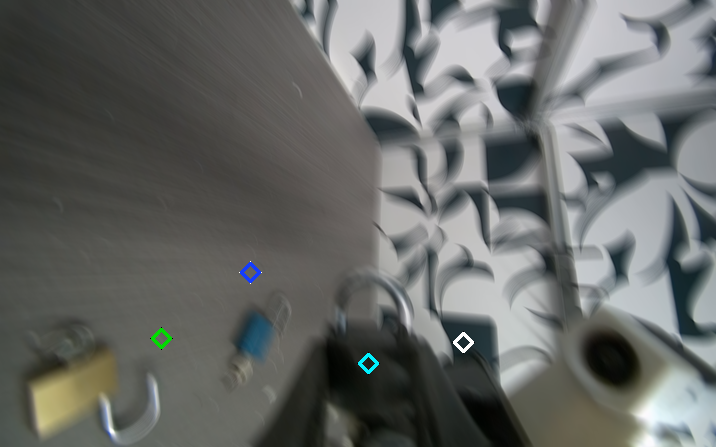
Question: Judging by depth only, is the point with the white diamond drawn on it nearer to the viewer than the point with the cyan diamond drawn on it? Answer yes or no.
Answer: no

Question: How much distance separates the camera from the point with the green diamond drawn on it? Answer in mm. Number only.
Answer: 198

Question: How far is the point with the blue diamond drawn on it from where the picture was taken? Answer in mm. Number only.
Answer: 284

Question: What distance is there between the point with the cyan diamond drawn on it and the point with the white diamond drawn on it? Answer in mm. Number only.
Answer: 652

